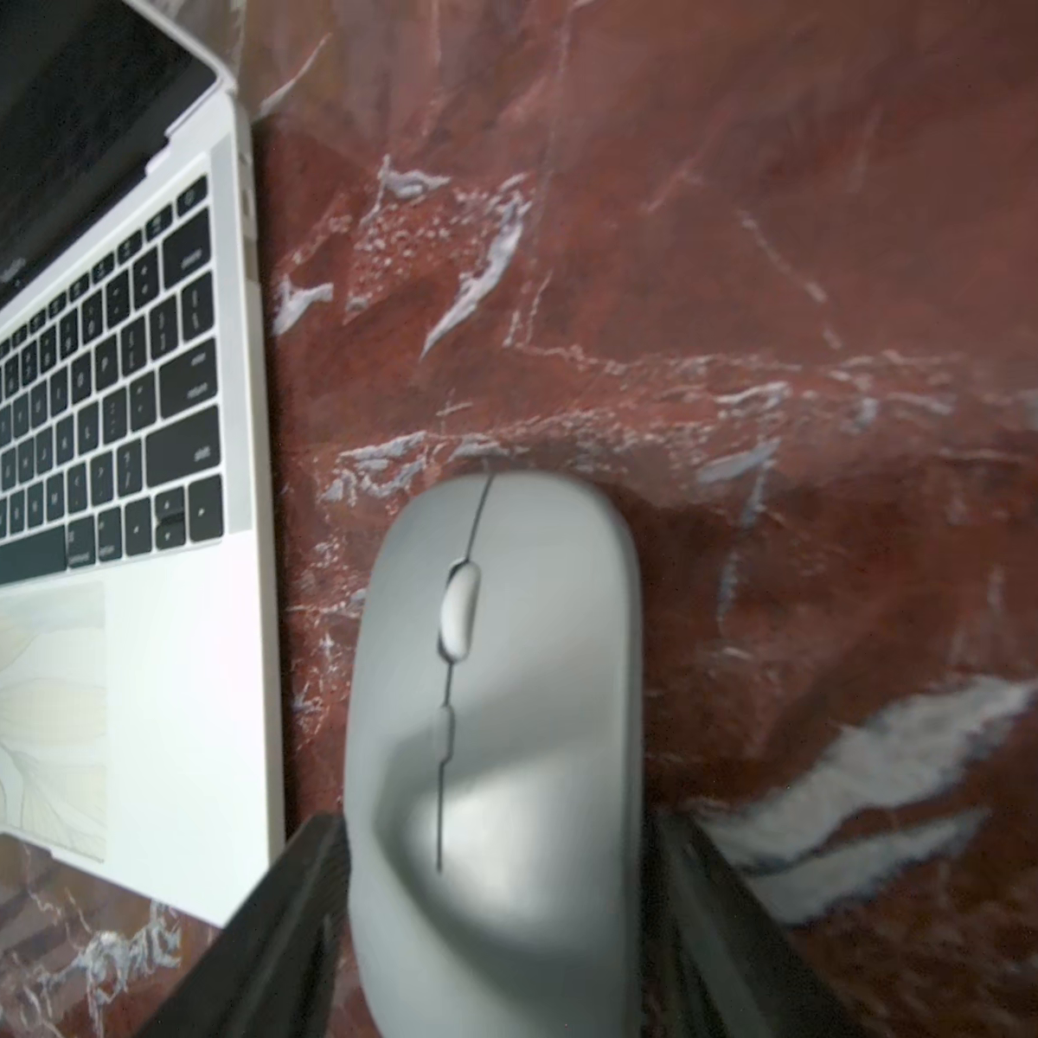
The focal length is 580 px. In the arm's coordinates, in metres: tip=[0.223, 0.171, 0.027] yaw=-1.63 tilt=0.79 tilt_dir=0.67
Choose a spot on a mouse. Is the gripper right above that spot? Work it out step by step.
Mouse: pixel (493, 684)
Where the gripper would land: (499, 844)
Gap right in the picture ≈ 0.002 m
Gap up in the picture ≈ 0.025 m
Picture right, in the arm's axes = (cos(yaw), sin(yaw)) = (cos(-1.63), sin(-1.63)) = (-0.059, -0.998)
Picture up, in the arm's axes = (-sin(yaw), cos(yaw)) = (0.998, -0.059)
Move = gap right × picture right + gap up × picture up = 0.002 × (-0.059, -0.998) + 0.025 × (0.998, -0.059) = (0.025, -0.003) m
Target = tip + move = (0.223, 0.171) + (0.025, -0.003) = (0.248, 0.168) m
Length of the move = √(0.025² + (-0.003)²) = 0.025 m
Lined up (within 0.02 m)? 0.025 ≥ 0.02, so no
